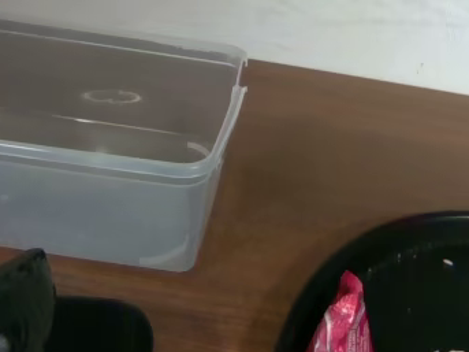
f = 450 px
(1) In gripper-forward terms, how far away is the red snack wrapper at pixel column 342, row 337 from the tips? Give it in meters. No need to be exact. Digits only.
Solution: 0.09
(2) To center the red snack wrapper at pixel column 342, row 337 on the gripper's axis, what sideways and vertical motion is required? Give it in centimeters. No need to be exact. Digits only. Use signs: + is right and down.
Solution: +4, +14
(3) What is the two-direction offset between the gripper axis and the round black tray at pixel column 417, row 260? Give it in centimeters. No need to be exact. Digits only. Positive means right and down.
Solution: +11, +17
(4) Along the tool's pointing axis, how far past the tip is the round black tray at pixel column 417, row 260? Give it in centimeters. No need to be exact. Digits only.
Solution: 18
